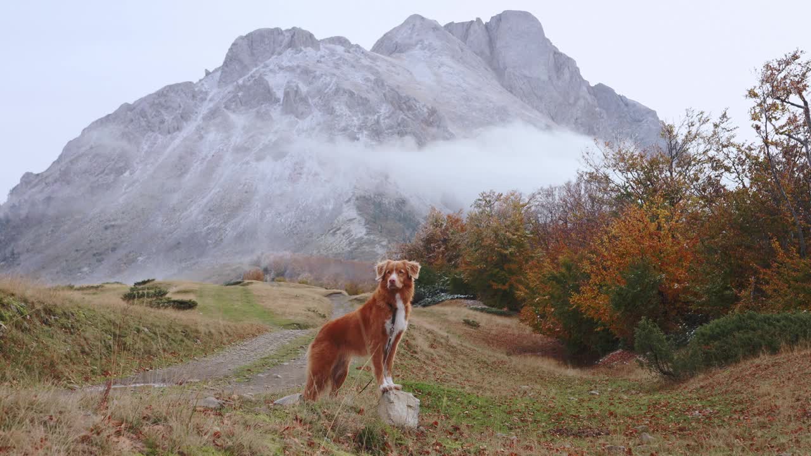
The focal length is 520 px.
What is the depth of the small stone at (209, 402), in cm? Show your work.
Edges: (195, 402), (223, 403)
True size ≈ 35.1 cm
Apparent size = sqrt((223 - 195)^2 + (403 - 402)^2) = 28 px
Distance = focal length * true size / apparent size = 520 * 35.1 / 28 = 651.9 cm
